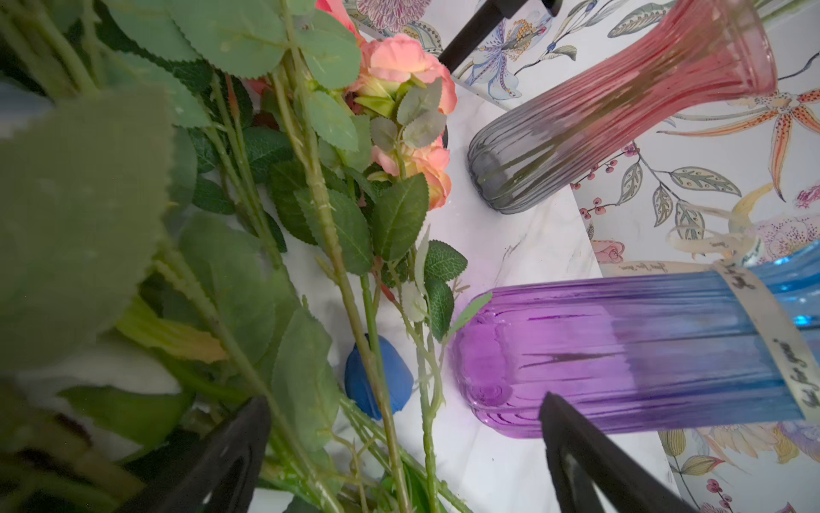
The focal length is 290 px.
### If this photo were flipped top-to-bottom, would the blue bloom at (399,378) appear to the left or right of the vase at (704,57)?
left

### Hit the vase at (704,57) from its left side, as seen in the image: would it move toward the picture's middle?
no

